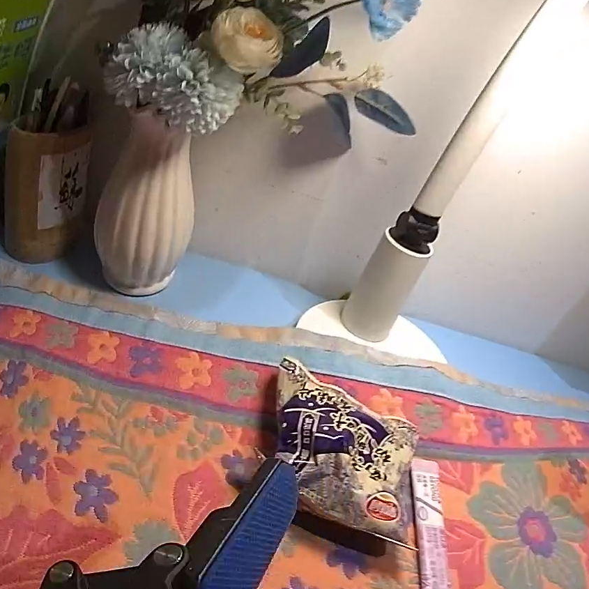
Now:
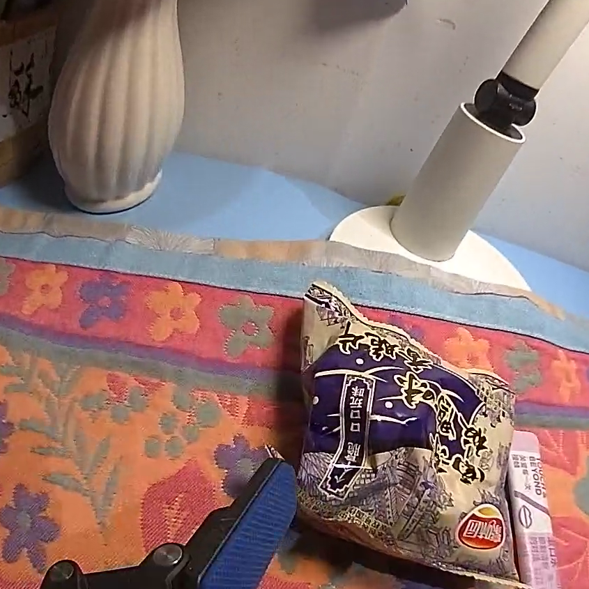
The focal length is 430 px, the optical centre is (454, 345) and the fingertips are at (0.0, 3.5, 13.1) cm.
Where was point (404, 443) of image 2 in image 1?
[333, 450]
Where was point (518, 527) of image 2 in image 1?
[418, 519]
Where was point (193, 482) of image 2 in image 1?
[207, 474]
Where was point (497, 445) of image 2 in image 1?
[398, 461]
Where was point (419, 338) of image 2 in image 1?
[353, 394]
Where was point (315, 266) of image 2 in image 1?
[285, 346]
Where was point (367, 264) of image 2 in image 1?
[321, 345]
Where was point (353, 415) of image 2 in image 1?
[305, 433]
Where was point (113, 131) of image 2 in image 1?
[147, 240]
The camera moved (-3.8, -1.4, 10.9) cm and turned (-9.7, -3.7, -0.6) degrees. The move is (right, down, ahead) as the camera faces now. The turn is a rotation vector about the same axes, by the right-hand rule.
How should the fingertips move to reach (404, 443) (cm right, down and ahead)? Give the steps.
Same point in image 1: (333, 450)
Lens distortion: too large to triangulate
Depth by eye ≈ 14.3 cm
Right of the camera = (x − centre x) × depth / focal length = (404 − 454) × 14.3 / 430 = -1.7 cm
Down from the camera = (y − centre y) × depth / focal length = (443 − 345) × 14.3 / 430 = 3.3 cm
Offset = (right, down, depth) − fingertips = (-1.7, 3.3, 14.3) − (0.0, 3.5, 13.1) = (-1.7, -0.2, 1.2) cm
Between the fingers? maybe
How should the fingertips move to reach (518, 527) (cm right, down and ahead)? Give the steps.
Same point in image 1: (418, 519)
Lens distortion: large, but it mostly cancels out here
With the camera's turn undone = (418, 519) rotated by (9.7, 3.7, 0.6) degrees = (446, 438)
Parallax in y = 438 − 527 = -89 px
Pixels from centre = 438 − 345 = 93 px
Depth = (focal length × move down − pixels from centre × move ahead) / parallax = (430 × (-1.4) − 93 × 10.9) / (-89) = (-602 − 1013.7) / (-89) = -1615.7 / (-89) = 18.2 cm
Right of the camera ≈ 2.9 cm
Down from the camera ≈ 8.2 cm
Offset = (right, down, depth) − fingertips = (2.9, 8.2, 18.2) − (0.0, 3.5, 13.1) = (2.9, 4.7, 5.1) cm
Between the fingers? no
